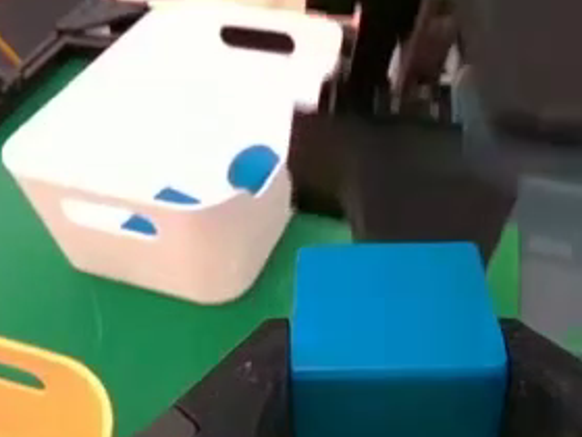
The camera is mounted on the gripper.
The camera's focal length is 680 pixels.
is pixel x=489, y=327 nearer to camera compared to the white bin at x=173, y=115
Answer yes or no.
Yes.
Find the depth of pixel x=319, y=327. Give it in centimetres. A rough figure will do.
9 centimetres.
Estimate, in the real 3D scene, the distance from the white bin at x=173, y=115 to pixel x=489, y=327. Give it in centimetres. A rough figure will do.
40 centimetres.
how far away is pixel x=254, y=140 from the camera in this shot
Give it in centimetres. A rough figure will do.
47 centimetres.
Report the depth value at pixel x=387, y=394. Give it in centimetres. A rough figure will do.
9 centimetres.
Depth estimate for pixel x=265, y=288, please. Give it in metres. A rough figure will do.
0.38 metres.
